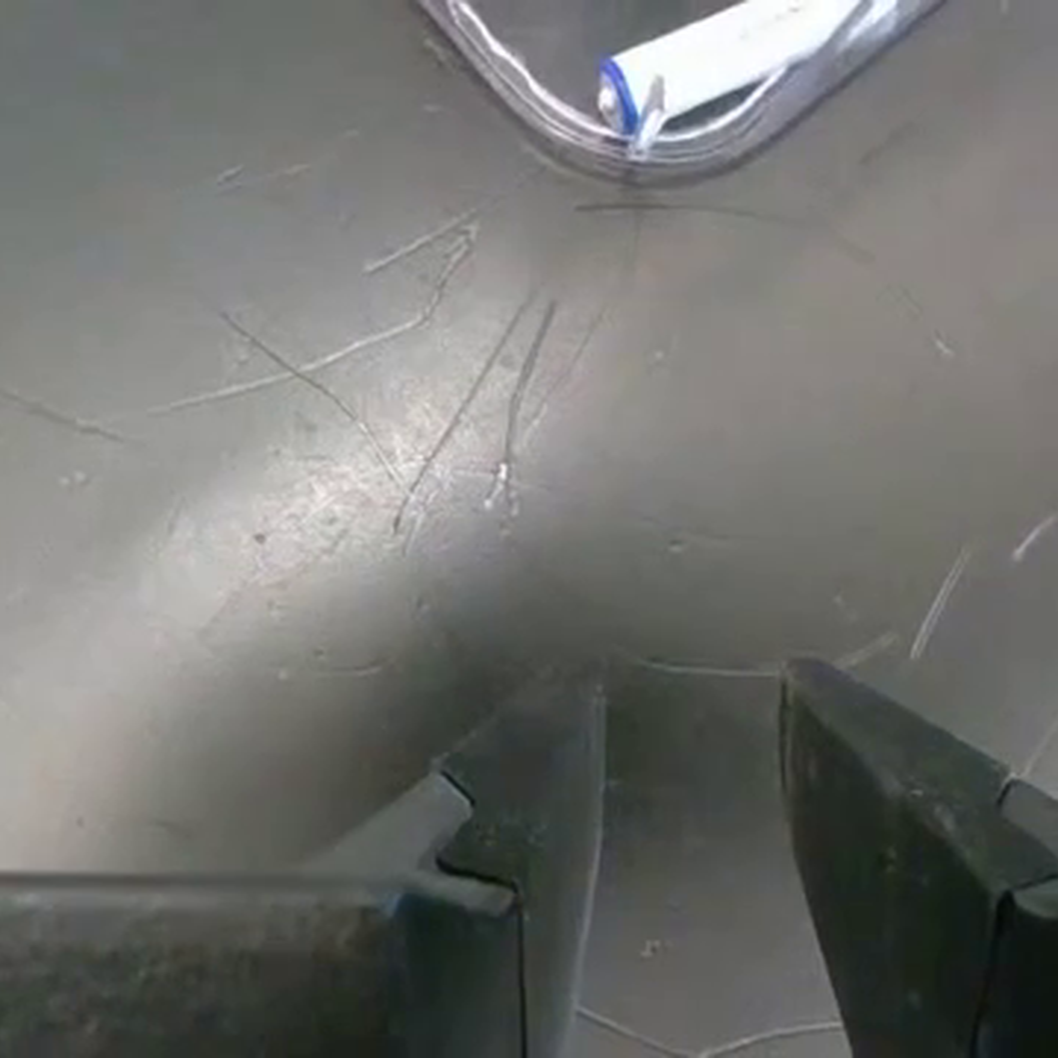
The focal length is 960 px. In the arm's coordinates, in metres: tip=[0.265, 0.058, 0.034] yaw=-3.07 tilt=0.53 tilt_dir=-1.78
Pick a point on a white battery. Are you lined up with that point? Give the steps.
White battery: pixel (715, 57)
Spot straight below the gripper: (636, 702)
Gap right in the picture ≈ 0.009 m
Gap up in the picture ≈ 0.092 m
Picture right, in the arm's axes = (cos(yaw), sin(yaw)) = (cos(-3.07), sin(-3.07)) = (-0.997, -0.072)
Picture up, in the arm's axes = (-sin(yaw), cos(yaw)) = (0.072, -0.997)
Move = gap right · picture right + gap up · picture up = 0.009 · (-0.997, -0.072) + 0.092 · (0.072, -0.997) = (-0.002, -0.092) m
Goal = tip + move = (0.265, 0.058) + (-0.002, -0.092) = (0.263, -0.034) m
Distance to move = √((-0.002)² + (-0.092)²) = 0.092 m
Lined up (within 0.02 m)? 0.092 ≥ 0.02, so no
